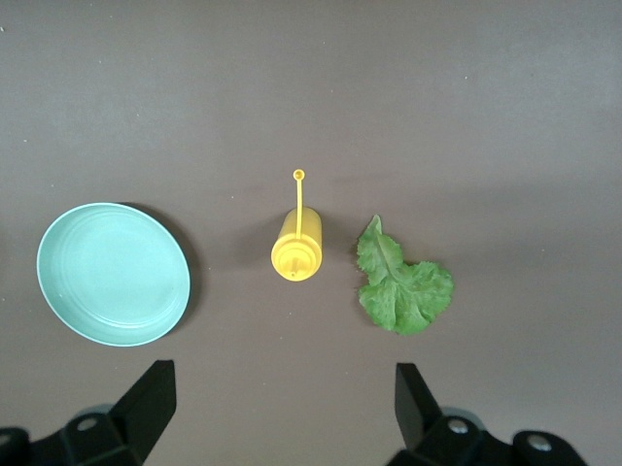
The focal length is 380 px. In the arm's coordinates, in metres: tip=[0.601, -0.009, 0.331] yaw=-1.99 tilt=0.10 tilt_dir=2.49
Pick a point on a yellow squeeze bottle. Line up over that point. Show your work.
Yellow squeeze bottle: pixel (296, 251)
Spot straight below the gripper: (303, 258)
Gap right in the image ≈ -0.006 m
Gap up in the image ≈ 0.006 m
Image right, in the arm's axes = (cos(yaw), sin(yaw)) = (cos(-1.99), sin(-1.99)) = (-0.407, -0.913)
Image up, in the arm's axes = (-sin(yaw), cos(yaw)) = (0.913, -0.407)
Move = gap right · image right + gap up · image up = -0.006 · (-0.407, -0.913) + 0.006 · (0.913, -0.407) = (0.008, 0.003) m
Target = tip + move = (0.601, -0.009) + (0.008, 0.003) = (0.609, -0.006) m
Length of the move = √(0.008² + 0.003²) = 0.009 m
Lined up before moving (within 0.02 m)? 0.009 < 0.02, so yes
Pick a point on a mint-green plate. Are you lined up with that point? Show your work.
Mint-green plate: pixel (113, 272)
Spot straight below the gripper: (303, 258)
Gap right in the image ≈ -0.262 m
Gap up in the image ≈ -0.061 m
Image right, in the arm's axes = (cos(yaw), sin(yaw)) = (cos(-1.99), sin(-1.99)) = (-0.407, -0.913)
Image up, in the arm's axes = (-sin(yaw), cos(yaw)) = (0.913, -0.407)
Move = gap right · image right + gap up · image up = -0.262 · (-0.407, -0.913) + (-0.061) · (0.913, -0.407) = (0.051, 0.264) m
Target = tip + move = (0.601, -0.009) + (0.051, 0.264) = (0.652, 0.255) m
Length of the move = √(0.051² + 0.264²) = 0.269 m
Lined up (within 0.02 m)? 0.269 ≥ 0.02, so no
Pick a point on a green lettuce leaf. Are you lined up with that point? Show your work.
Green lettuce leaf: pixel (404, 296)
Spot straight below the gripper: (303, 258)
Gap right in the image ≈ 0.127 m
Gap up in the image ≈ -0.095 m
Image right, in the arm's axes = (cos(yaw), sin(yaw)) = (cos(-1.99), sin(-1.99)) = (-0.407, -0.913)
Image up, in the arm's axes = (-sin(yaw), cos(yaw)) = (0.913, -0.407)
Move = gap right · image right + gap up · image up = 0.127 · (-0.407, -0.913) + (-0.095) · (0.913, -0.407) = (-0.138, -0.077) m
Target = tip + move = (0.601, -0.009) + (-0.138, -0.077) = (0.463, -0.086) m
Length of the move = √((-0.138)² + (-0.077)²) = 0.158 m
Lined up (within 0.02 m)? 0.158 ≥ 0.02, so no
